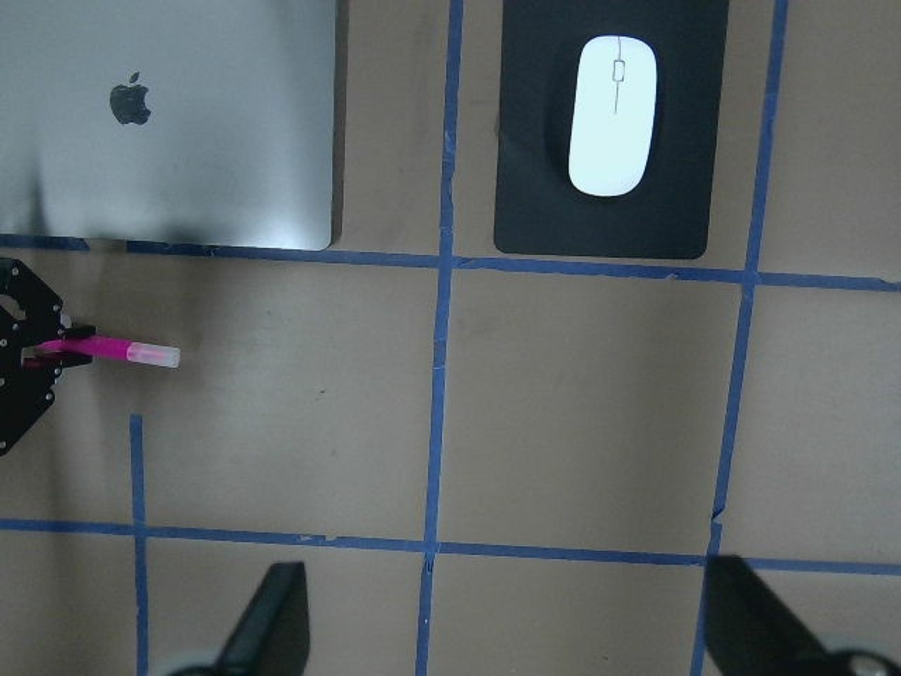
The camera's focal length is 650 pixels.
Measured from the fingertips, the mouse at [614, 109] is 39.6 cm away.
